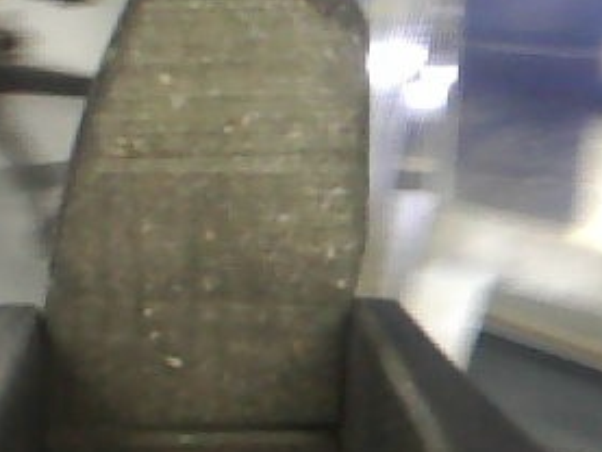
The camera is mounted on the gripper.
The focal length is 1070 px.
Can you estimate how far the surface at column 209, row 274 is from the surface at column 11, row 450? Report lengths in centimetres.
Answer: 2.5 cm.
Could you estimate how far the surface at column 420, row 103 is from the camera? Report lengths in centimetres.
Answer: 62.9 cm.
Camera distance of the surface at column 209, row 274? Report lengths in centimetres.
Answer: 10.7 cm.
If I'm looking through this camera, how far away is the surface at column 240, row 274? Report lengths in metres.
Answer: 0.108 m.
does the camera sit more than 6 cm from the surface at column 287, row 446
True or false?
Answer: True.
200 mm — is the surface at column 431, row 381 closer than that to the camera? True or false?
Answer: True.
